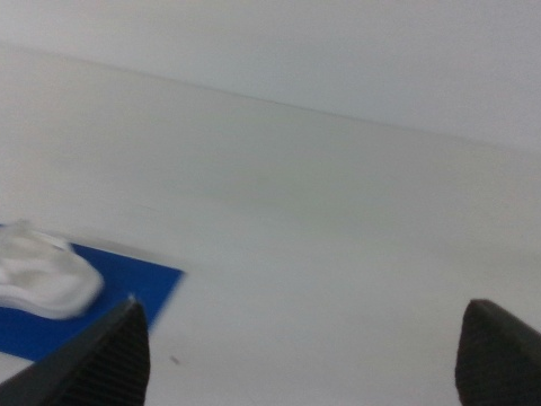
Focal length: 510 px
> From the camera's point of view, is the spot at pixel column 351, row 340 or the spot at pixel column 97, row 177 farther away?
The spot at pixel column 97, row 177.
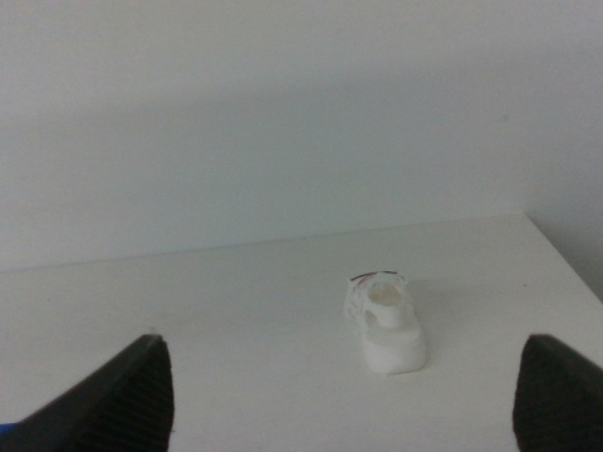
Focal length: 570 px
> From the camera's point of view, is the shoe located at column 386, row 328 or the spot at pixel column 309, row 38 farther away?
The spot at pixel column 309, row 38.
